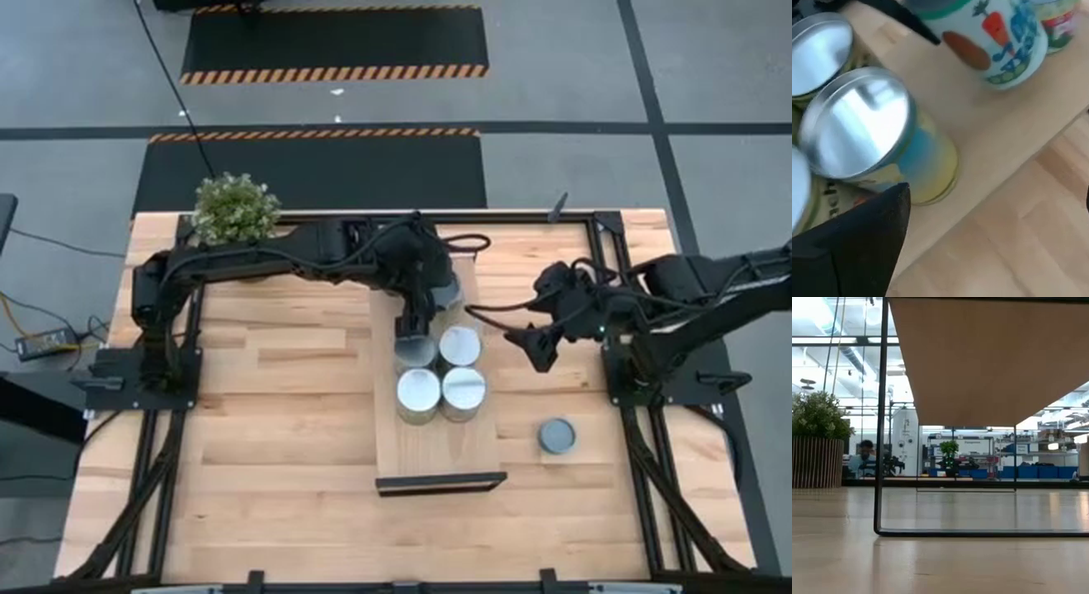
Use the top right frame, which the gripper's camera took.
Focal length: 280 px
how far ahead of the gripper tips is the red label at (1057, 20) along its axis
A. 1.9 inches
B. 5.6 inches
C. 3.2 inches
B
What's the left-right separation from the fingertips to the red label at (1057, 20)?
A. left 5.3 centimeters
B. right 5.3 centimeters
B
